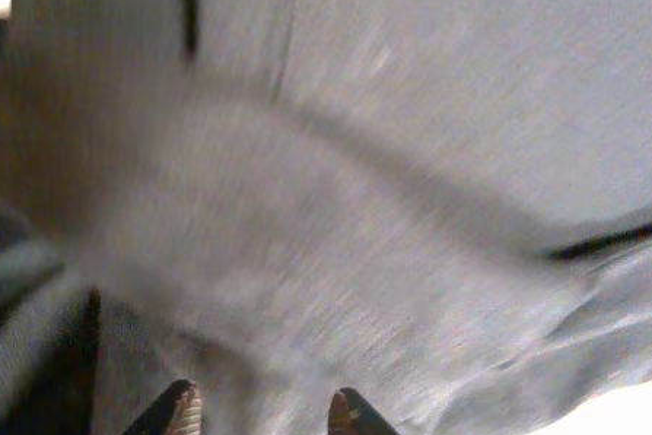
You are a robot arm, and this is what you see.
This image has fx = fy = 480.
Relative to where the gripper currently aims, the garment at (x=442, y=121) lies 5.1 cm right and 4.2 cm up.
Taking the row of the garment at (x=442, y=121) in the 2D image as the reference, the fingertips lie below it.
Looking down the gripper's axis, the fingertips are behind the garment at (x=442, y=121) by 6.6 cm.
